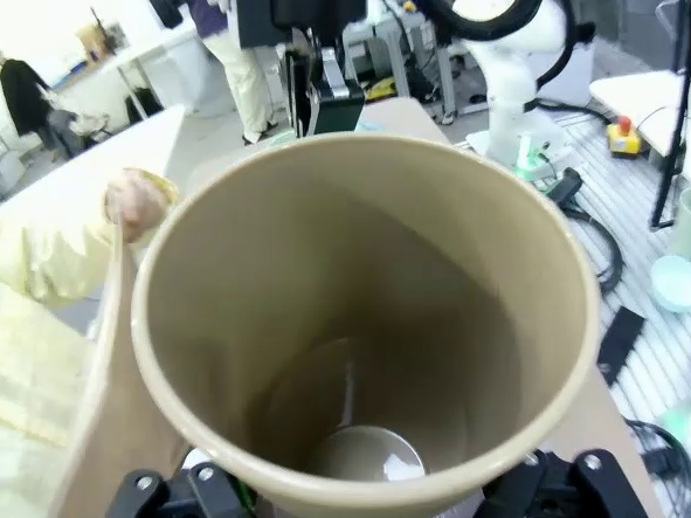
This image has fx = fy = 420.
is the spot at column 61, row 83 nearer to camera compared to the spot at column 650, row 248 nope
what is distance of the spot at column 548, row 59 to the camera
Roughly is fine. 2.0 m
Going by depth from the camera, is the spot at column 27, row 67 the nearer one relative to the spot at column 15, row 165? yep
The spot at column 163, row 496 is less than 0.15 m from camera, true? yep
